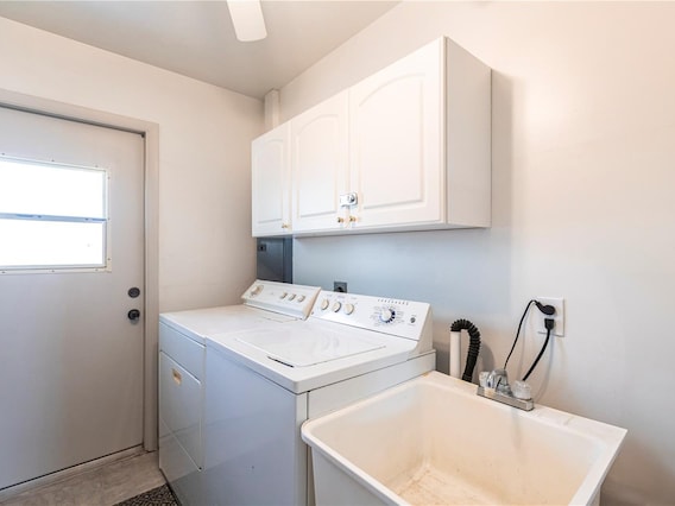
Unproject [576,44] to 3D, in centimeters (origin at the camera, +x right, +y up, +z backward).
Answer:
(78, 68, -111)

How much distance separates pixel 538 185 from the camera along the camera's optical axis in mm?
1196

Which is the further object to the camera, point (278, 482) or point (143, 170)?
point (143, 170)

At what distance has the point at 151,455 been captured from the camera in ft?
7.03

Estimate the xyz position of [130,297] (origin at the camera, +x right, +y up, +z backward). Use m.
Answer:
(-1.31, -0.28, -2.18)

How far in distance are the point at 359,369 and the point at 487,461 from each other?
474mm

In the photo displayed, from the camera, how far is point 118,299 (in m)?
2.14

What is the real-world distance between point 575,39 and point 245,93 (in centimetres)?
213

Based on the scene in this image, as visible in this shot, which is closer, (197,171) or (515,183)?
(515,183)

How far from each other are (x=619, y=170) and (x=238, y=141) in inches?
90.5

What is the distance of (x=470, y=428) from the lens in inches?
43.0

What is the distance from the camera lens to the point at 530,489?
3.11ft

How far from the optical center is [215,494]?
134 centimetres

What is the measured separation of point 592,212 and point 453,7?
1.02m

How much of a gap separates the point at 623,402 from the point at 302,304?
4.34 feet

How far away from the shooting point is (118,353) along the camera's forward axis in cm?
213

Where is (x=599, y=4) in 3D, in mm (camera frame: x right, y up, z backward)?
(814, 774, -1062)

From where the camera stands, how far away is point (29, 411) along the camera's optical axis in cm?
186

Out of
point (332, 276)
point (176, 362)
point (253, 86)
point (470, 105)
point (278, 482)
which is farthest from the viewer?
point (253, 86)

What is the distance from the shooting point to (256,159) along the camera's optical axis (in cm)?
215

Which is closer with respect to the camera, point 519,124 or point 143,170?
point 519,124

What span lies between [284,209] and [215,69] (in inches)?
44.5

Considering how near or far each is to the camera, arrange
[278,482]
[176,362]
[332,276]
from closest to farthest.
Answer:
1. [278,482]
2. [176,362]
3. [332,276]
